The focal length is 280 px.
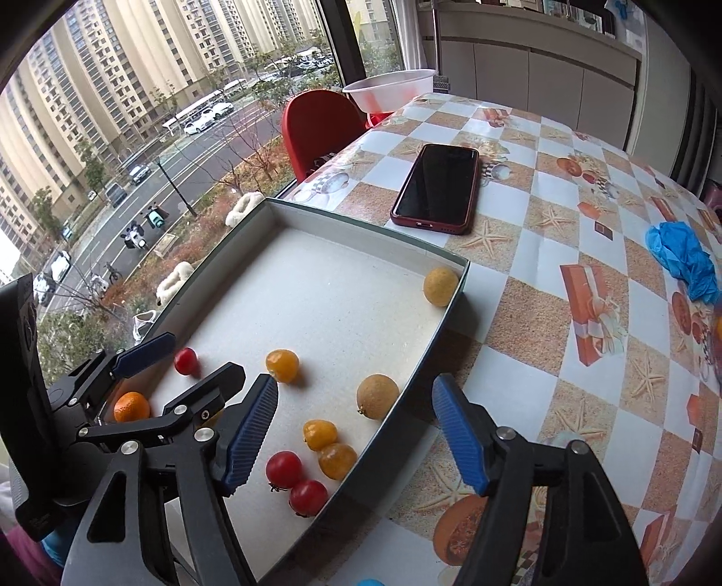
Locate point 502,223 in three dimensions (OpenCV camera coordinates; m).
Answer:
(0.143, -0.081, 0.231)

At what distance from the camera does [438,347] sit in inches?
7.26

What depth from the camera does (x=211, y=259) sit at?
23.6 centimetres

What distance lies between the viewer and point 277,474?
138 mm

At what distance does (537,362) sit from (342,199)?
24.9cm

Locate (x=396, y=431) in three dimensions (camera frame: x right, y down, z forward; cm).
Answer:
(2.7, 7.8, 16.2)

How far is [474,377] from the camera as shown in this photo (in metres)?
0.168

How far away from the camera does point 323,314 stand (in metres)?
0.214

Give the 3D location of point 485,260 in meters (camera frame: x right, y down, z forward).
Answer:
(0.111, -0.040, 0.214)

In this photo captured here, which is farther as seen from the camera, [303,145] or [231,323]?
[303,145]

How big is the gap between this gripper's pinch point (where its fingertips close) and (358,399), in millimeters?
32

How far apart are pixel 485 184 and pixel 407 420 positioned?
10.30 inches

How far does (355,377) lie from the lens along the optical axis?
0.182m

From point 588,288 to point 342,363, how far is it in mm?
217

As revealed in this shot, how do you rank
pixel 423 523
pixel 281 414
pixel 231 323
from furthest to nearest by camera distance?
pixel 231 323 > pixel 281 414 > pixel 423 523

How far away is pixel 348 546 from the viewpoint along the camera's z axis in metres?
0.125

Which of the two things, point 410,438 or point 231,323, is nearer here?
point 410,438

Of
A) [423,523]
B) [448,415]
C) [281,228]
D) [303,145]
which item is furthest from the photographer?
[303,145]

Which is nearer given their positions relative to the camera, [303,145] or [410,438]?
[410,438]

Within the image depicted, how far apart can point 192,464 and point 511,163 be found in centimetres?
40.3

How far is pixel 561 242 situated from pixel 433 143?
0.229 m

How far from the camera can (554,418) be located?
0.451 ft

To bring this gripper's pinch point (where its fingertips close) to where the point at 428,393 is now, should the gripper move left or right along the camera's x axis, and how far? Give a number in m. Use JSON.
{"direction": "right", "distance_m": 0.047}

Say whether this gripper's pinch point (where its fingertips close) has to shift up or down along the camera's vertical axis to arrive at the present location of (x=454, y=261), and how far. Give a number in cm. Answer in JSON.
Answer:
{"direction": "up", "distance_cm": 6.9}

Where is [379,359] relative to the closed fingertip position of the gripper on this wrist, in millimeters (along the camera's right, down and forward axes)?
(16, -1, 57)

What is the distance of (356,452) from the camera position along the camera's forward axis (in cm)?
15.6

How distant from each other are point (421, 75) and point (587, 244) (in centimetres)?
108.6
